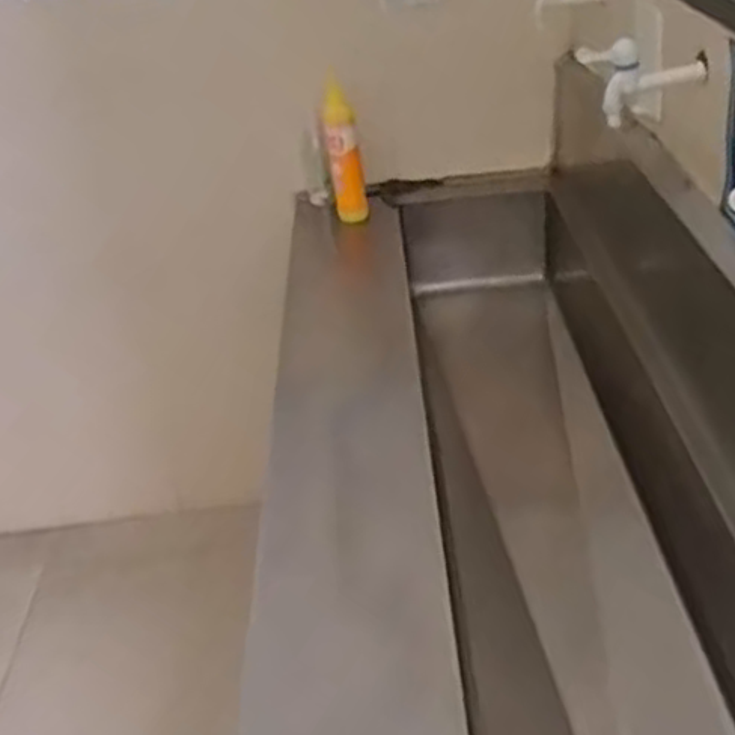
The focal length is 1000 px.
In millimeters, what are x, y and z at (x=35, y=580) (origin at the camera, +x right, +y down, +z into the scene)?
(-738, 474, 2275)

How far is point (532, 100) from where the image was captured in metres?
1.840

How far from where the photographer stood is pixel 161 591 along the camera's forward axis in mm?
2212

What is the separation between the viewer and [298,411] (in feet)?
4.361

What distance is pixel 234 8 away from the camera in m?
2.027

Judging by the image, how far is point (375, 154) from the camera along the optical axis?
77.04 inches

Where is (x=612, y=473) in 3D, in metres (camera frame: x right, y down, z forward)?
(0.369, 0.160, 1.485)

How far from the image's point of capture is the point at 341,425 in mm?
1273

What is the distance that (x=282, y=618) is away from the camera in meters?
0.970

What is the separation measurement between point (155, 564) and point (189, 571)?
0.079 metres

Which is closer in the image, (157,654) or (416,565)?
(416,565)

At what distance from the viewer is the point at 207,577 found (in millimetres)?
2231

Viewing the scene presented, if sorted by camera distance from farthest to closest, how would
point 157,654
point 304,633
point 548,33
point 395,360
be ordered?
point 157,654, point 548,33, point 395,360, point 304,633

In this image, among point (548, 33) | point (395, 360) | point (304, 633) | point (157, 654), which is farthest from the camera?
point (157, 654)

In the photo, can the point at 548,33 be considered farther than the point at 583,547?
Yes

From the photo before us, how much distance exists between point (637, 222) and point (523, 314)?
330 millimetres

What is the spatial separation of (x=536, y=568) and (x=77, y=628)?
113.0cm

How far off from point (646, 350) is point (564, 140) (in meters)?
0.546

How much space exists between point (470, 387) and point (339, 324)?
1.115 ft

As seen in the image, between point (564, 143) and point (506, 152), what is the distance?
0.111m

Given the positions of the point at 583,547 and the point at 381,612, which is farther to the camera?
the point at 583,547

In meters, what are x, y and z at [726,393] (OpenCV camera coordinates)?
(0.428, 0.032, 1.165)

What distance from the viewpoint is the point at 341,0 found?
1847 mm
